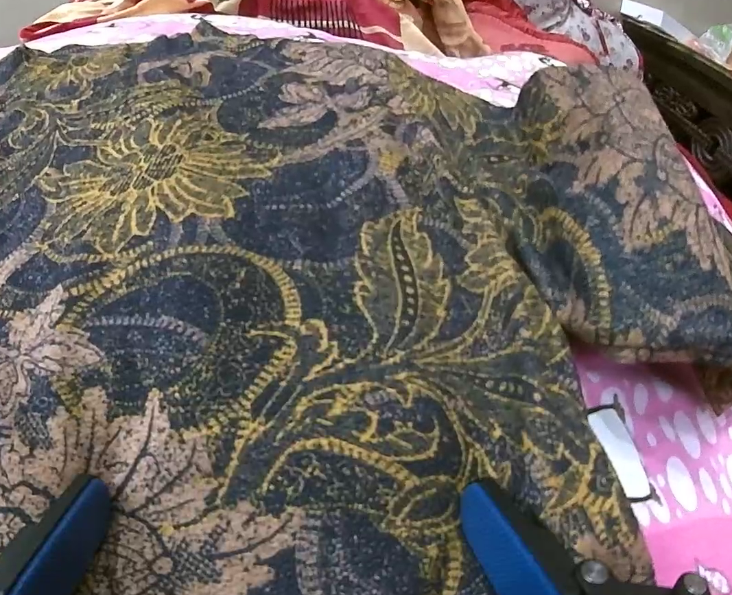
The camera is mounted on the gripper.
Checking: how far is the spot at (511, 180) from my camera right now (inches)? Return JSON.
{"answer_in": 7.1}
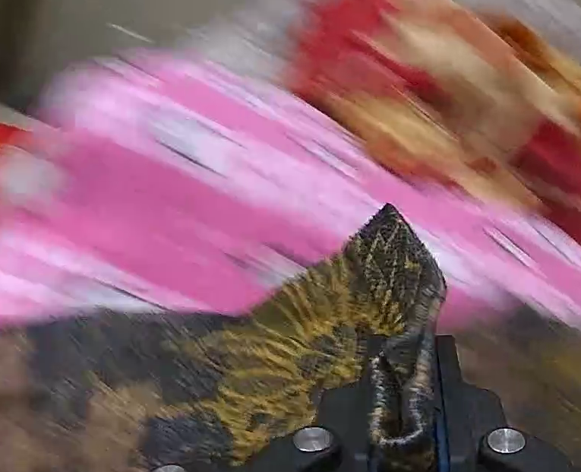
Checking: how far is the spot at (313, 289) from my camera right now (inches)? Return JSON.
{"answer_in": 6.5}
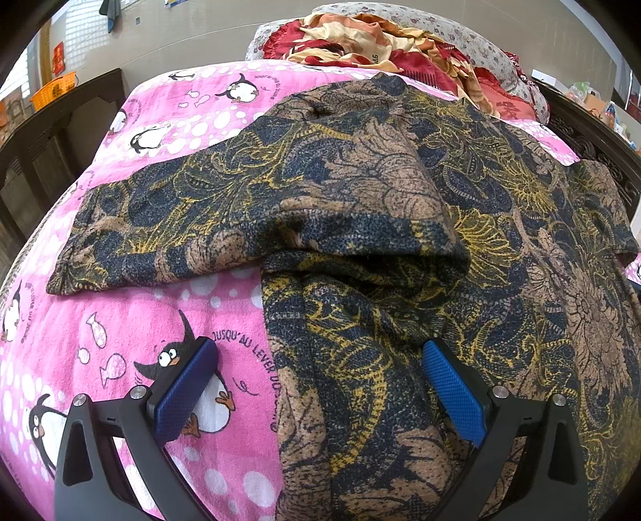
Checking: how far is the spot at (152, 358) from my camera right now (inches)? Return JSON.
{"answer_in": 3.5}
